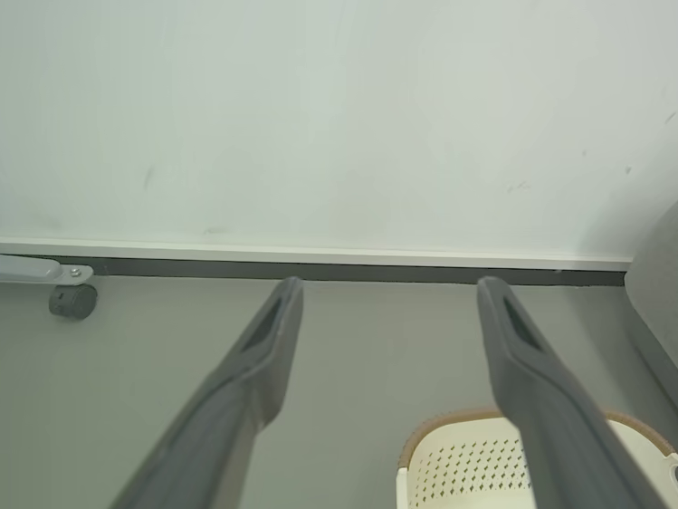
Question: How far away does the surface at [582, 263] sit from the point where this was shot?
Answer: 77.9 cm

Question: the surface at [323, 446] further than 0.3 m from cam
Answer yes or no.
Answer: yes

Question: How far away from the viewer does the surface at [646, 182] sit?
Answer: 69.2 cm

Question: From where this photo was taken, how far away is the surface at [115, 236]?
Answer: 75.7 cm

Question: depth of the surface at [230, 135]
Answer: 65.8 cm

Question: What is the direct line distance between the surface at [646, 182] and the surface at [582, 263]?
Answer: 17.7 cm

